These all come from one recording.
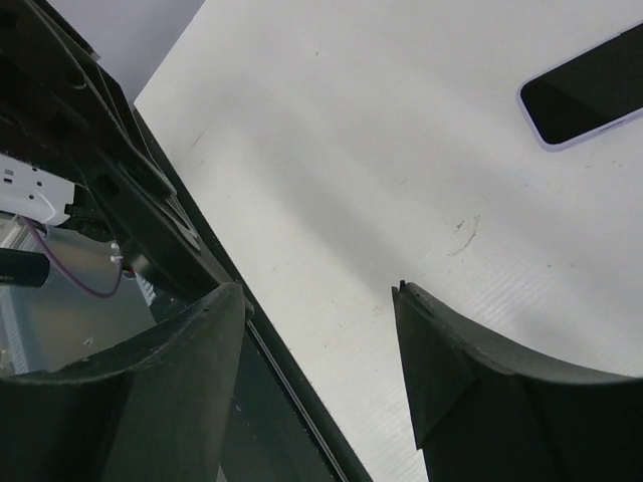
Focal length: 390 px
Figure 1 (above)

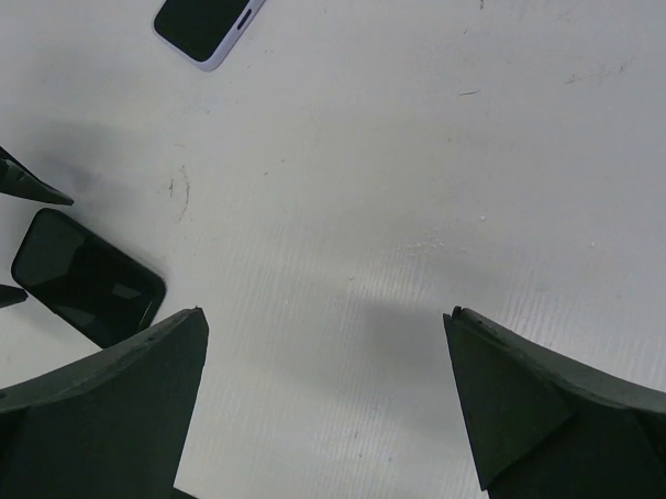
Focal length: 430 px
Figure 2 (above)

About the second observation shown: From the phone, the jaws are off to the right as seen in the photo.
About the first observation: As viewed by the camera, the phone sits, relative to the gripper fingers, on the right.
